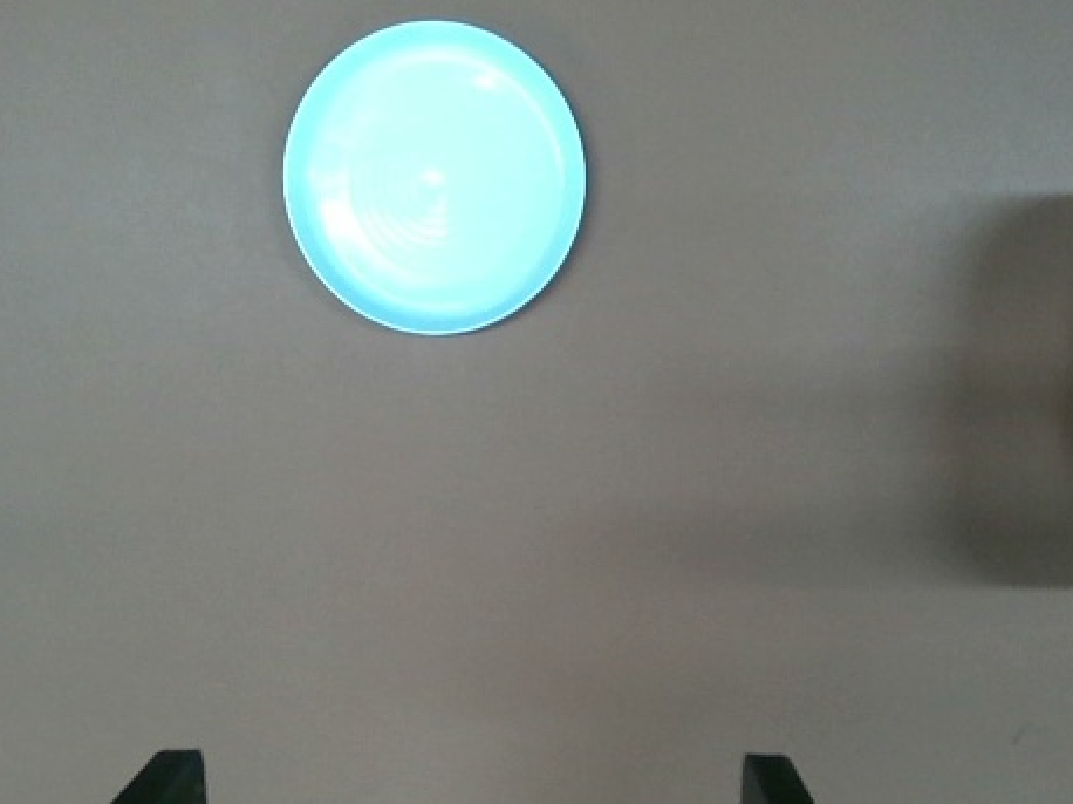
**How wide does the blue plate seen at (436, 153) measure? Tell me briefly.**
Measured across, the blue plate seen at (436, 153) comes to 7.3 in.

